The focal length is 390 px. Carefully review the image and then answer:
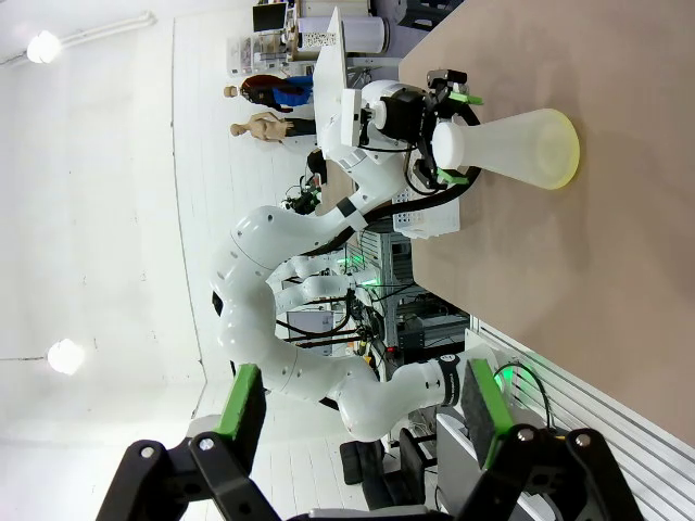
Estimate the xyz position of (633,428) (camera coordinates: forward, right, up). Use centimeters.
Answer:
(46.4, 44.0, -25.3)

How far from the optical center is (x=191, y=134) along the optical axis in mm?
4289

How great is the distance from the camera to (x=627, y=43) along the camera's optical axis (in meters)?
0.29

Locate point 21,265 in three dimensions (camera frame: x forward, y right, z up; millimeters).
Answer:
(3791, -4281, 16)

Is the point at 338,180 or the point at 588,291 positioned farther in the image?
the point at 338,180

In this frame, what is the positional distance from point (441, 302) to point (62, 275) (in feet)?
14.84

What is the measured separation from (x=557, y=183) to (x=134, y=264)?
15.887 ft

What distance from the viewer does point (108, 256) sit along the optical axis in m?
4.19

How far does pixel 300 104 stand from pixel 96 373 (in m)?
4.29

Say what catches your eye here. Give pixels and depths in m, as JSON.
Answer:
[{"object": "flask", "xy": [510, 147], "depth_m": 0.381}]

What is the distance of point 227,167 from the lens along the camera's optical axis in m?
4.49

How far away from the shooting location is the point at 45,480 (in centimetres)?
267.8

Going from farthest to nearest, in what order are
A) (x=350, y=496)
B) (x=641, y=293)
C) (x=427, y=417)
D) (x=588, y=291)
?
(x=427, y=417)
(x=350, y=496)
(x=588, y=291)
(x=641, y=293)

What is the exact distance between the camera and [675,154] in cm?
26.6

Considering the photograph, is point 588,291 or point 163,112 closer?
point 588,291

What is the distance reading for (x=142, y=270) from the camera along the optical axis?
14.240 ft

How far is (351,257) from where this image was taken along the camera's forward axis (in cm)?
265.2

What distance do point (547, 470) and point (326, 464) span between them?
3720mm
